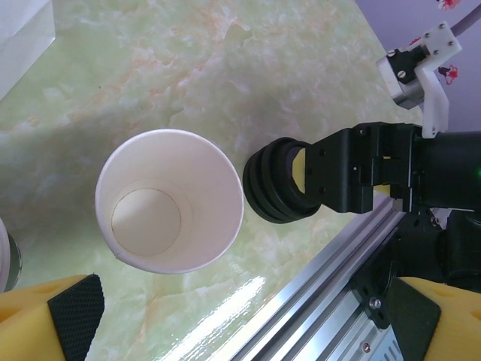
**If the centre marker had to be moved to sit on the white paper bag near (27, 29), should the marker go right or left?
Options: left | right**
left

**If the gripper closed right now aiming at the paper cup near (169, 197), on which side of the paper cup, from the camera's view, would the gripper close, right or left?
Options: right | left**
right

